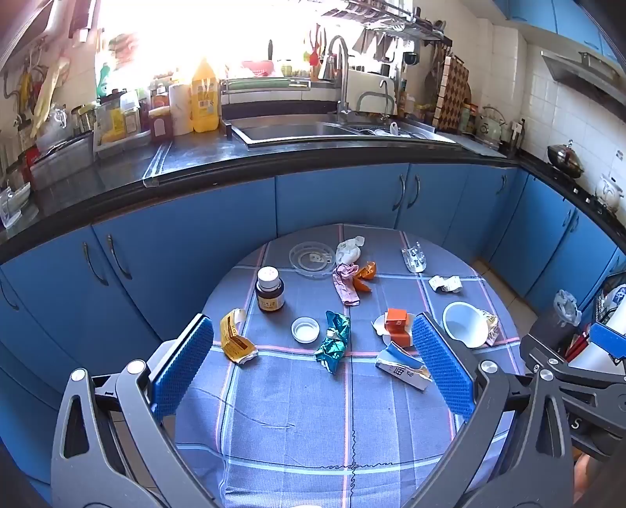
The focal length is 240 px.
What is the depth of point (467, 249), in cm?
116.0
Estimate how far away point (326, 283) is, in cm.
43.1
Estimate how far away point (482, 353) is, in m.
0.309
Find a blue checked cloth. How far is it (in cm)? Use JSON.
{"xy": [261, 434], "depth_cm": 22.4}
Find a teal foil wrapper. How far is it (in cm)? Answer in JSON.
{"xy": [333, 346], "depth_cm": 31.2}
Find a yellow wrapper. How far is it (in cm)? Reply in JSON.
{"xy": [238, 348], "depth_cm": 30.5}
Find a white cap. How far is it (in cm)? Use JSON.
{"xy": [268, 274], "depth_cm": 34.5}
